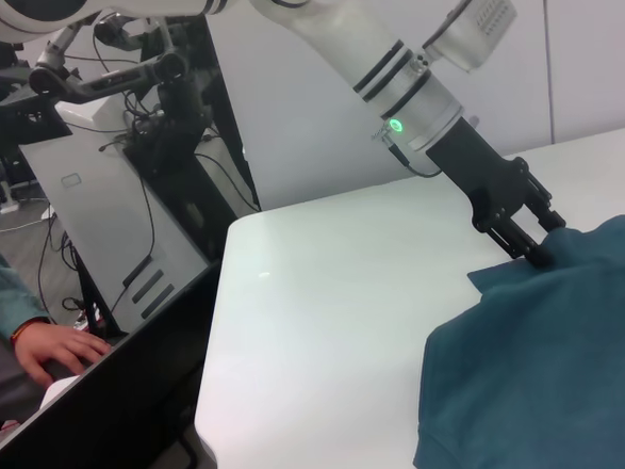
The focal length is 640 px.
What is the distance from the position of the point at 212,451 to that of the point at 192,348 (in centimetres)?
26.7

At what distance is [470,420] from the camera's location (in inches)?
17.18

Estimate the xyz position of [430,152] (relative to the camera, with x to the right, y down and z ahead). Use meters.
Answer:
(0.098, -0.067, 0.532)

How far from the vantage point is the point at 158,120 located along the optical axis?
1.618 metres

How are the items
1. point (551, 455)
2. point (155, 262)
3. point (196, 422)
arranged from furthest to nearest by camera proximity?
point (155, 262) > point (196, 422) > point (551, 455)

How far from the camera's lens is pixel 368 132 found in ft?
2.653

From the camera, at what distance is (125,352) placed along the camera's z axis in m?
0.650

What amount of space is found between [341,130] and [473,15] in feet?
1.118

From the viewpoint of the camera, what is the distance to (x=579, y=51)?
2.481ft

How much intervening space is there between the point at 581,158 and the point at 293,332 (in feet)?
1.354

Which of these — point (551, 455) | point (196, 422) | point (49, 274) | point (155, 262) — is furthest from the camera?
point (49, 274)

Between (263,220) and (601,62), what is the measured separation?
44.7 cm

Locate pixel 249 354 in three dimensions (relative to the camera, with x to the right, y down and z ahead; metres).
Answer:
(-0.056, 0.106, 0.572)

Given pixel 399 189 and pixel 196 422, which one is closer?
pixel 196 422

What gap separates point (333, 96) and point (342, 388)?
1.322 ft

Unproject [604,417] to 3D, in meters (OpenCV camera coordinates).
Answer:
(0.189, 0.118, 0.417)

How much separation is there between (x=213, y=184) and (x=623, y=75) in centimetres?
127.5

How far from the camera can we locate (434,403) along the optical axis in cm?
45.6

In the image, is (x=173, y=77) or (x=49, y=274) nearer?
(x=173, y=77)

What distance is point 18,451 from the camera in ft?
1.828

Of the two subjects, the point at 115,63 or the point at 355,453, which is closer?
the point at 355,453

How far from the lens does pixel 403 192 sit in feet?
2.602

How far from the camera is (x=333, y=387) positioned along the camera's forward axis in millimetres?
506
